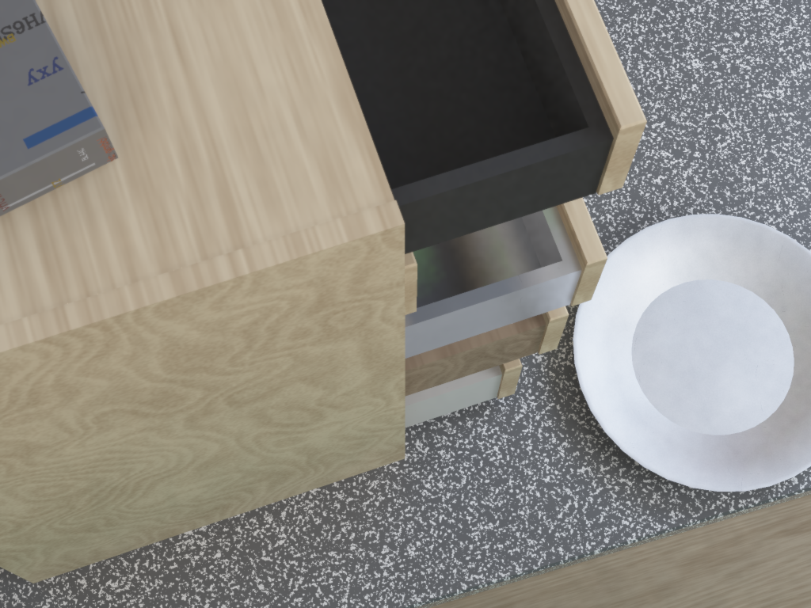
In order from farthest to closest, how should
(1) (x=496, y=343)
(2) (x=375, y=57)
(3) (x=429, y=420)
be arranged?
(3) (x=429, y=420), (1) (x=496, y=343), (2) (x=375, y=57)

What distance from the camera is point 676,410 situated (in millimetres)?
954

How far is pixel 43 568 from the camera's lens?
0.890 m

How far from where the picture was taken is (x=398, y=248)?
1.852ft

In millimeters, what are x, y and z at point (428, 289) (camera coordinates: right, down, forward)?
(13, -8, 795)

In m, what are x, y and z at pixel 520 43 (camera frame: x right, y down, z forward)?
(0.054, -0.121, 0.650)

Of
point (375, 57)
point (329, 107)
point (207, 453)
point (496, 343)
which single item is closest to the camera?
point (329, 107)

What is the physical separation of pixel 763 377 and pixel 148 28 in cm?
55.1

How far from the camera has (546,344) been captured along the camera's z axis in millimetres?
854

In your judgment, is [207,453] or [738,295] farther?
[738,295]

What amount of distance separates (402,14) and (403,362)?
178 millimetres

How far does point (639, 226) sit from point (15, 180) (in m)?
0.571

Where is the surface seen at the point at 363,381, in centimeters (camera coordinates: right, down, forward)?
(-2.2, 4.1, 73.2)

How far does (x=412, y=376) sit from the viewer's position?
0.826 metres

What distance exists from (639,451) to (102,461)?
0.380 meters

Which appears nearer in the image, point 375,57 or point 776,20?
point 375,57

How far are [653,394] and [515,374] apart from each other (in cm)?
11.8

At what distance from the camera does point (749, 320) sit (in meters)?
0.974

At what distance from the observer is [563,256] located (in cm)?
74.2

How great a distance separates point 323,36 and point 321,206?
7.5 centimetres

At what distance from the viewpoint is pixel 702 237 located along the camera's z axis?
98.1 cm

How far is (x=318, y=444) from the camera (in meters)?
0.827

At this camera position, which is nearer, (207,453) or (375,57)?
(375,57)
